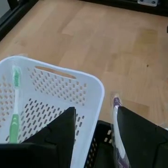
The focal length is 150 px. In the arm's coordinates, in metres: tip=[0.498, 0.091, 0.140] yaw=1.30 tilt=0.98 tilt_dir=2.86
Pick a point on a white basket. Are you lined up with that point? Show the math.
White basket: pixel (57, 101)
Going straight down, the gripper lands at: (91, 134)
Error right in the picture: about -0.051 m
Error up in the picture: about 0.082 m
Picture right, in the arm's axes = (cos(yaw), sin(yaw)) = (cos(1.30), sin(1.30)) = (0.267, 0.964)
Picture up, in the arm's axes = (-sin(yaw), cos(yaw)) = (-0.964, 0.267)
Move = error right * picture right + error up * picture up = -0.051 * (0.267, 0.964) + 0.082 * (-0.964, 0.267) = (-0.093, -0.027) m
Target = tip + move = (0.498, 0.091) + (-0.093, -0.027) = (0.405, 0.064) m
Distance to move = sqrt((-0.093)^2 + (-0.027)^2) = 0.097 m
Lined up (within 0.02 m)? 0.097 >= 0.02, so no
